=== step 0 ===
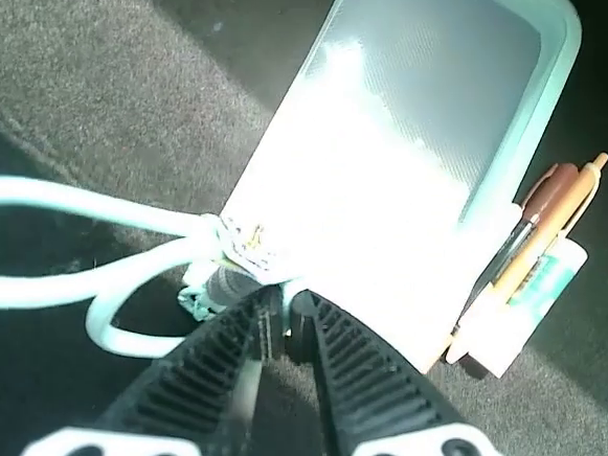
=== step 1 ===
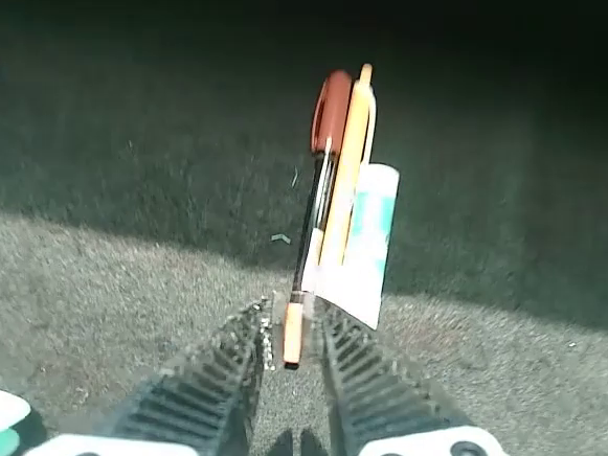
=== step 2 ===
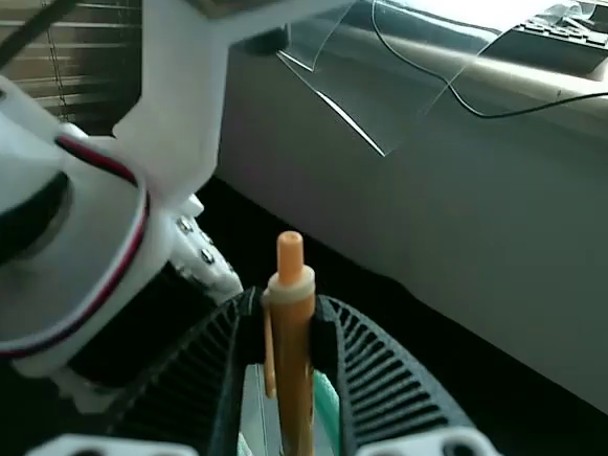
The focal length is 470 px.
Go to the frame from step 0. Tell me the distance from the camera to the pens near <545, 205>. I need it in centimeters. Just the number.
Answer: 27
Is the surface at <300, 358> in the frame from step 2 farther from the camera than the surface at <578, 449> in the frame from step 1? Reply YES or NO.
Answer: NO
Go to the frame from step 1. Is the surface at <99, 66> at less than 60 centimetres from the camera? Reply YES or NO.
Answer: YES
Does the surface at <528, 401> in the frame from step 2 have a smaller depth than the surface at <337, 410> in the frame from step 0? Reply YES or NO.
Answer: NO
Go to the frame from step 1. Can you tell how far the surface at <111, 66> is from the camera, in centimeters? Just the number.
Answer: 26
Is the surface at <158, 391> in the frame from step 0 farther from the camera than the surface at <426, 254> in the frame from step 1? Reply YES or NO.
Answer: NO
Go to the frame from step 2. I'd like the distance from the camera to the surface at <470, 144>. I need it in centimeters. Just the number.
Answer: 42
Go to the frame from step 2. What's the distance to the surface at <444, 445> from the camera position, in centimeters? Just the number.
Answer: 8
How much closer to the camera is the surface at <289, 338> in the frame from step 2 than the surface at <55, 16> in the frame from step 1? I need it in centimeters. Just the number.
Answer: 14
